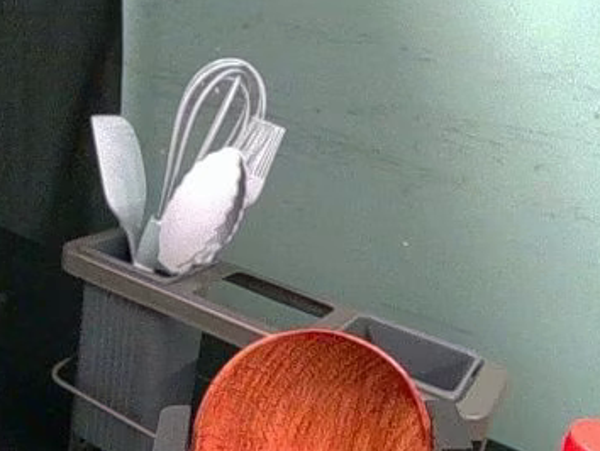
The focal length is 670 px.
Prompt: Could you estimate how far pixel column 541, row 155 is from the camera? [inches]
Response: 30.6

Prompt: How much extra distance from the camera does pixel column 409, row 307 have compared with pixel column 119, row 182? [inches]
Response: 20.3

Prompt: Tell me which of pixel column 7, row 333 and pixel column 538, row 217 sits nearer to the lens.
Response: pixel column 7, row 333

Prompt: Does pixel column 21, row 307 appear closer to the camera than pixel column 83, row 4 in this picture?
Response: yes

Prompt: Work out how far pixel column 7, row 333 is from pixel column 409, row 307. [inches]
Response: 20.1

